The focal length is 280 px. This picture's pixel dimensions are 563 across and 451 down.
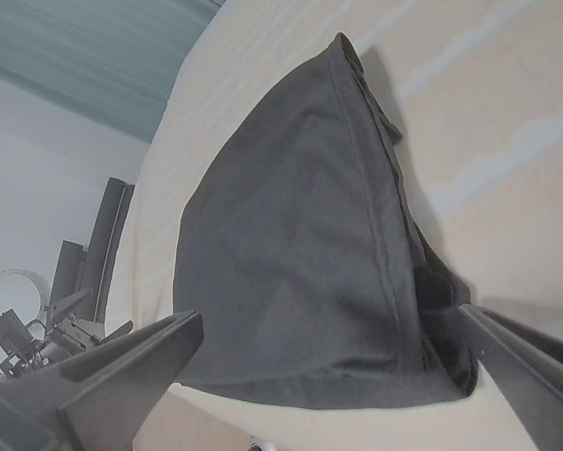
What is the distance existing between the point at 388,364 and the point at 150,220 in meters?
0.641

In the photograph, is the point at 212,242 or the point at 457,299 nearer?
the point at 457,299

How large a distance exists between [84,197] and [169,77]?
1.446 m

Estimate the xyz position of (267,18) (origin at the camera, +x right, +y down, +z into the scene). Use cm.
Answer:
(-3.5, -35.2, 40.1)

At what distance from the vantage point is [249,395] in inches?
7.19

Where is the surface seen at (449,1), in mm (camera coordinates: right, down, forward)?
(106, -142, 122)

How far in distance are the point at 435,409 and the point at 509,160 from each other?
4.25 inches

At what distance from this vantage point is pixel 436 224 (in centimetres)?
11.6

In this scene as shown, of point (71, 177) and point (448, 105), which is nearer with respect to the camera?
point (448, 105)

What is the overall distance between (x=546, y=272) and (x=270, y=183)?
173 mm

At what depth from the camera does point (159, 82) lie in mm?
1848

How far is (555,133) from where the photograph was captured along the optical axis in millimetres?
74

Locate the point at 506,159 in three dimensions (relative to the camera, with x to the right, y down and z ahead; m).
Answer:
(0.094, -0.025, 0.092)

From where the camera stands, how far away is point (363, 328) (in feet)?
0.389

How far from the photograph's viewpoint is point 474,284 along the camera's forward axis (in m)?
0.097

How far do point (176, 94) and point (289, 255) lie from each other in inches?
44.56

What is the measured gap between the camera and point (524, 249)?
0.082m

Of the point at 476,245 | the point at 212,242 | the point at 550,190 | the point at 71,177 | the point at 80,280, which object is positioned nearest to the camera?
the point at 550,190

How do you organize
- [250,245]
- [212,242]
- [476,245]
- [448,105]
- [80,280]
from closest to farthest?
1. [476,245]
2. [448,105]
3. [250,245]
4. [212,242]
5. [80,280]

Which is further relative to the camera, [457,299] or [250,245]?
[250,245]

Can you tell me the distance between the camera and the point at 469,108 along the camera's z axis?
0.109m

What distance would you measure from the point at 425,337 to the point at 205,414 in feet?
0.800

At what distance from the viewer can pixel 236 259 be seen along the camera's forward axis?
218mm
